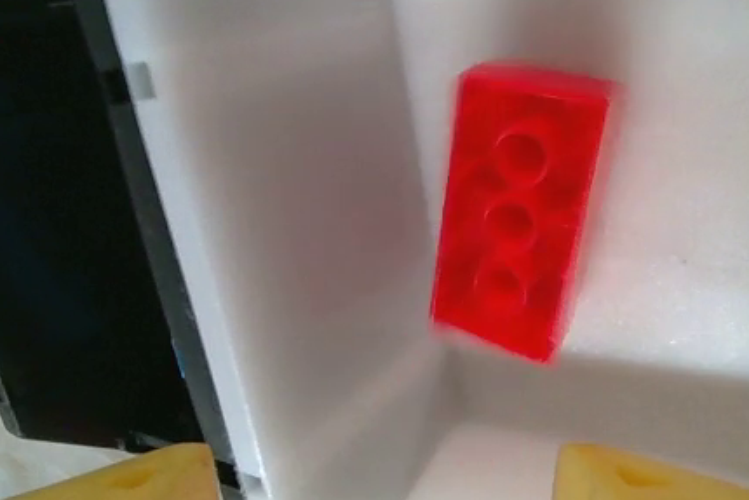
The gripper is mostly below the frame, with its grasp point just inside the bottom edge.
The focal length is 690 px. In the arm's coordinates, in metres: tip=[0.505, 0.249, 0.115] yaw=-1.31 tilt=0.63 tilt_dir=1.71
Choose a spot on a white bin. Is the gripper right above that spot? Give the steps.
White bin: at (293, 229)
Spot straight below the gripper: (583, 277)
Error right in the picture ≈ -0.054 m
Error up in the picture ≈ 0.009 m
Picture right, in the arm's axes = (cos(yaw), sin(yaw)) = (cos(-1.31), sin(-1.31)) = (0.258, -0.966)
Picture up, in the arm's axes = (-sin(yaw), cos(yaw)) = (0.966, 0.258)
Move = error right · picture right + error up · picture up = -0.054 · (0.258, -0.966) + 0.009 · (0.966, 0.258) = (-0.005, 0.054) m
Goal = tip + move = (0.505, 0.249) + (-0.005, 0.054) = (0.500, 0.303) m
Distance to move = √((-0.005)² + 0.054²) = 0.054 m
Lined up (within 0.02 m)? 0.054 ≥ 0.02, so no
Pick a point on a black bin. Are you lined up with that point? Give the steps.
Black bin: at (14, 246)
Spot straight below the gripper: (583, 277)
Error right in the picture ≈ -0.172 m
Error up in the picture ≈ -0.023 m (measured in the arm's xy plane; from this camera angle, the point appears above the landing spot)
Picture right, in the arm's axes = (cos(yaw), sin(yaw)) = (cos(-1.31), sin(-1.31)) = (0.258, -0.966)
Picture up, in the arm's axes = (-sin(yaw), cos(yaw)) = (0.966, 0.258)
Move = error right · picture right + error up · picture up = -0.172 · (0.258, -0.966) + (-0.023) · (0.966, 0.258) = (-0.067, 0.160) m
Goal = tip + move = (0.505, 0.249) + (-0.067, 0.160) = (0.438, 0.409) m
Distance to move = √((-0.067)² + 0.160²) = 0.173 m
Lined up (within 0.02 m)? 0.173 ≥ 0.02, so no
